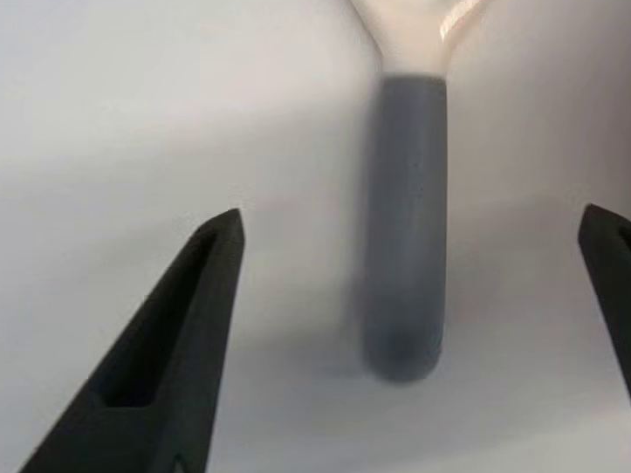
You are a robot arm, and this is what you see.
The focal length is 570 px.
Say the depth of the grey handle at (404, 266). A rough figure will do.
16 centimeters.
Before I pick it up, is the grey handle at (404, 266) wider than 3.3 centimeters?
Nope.
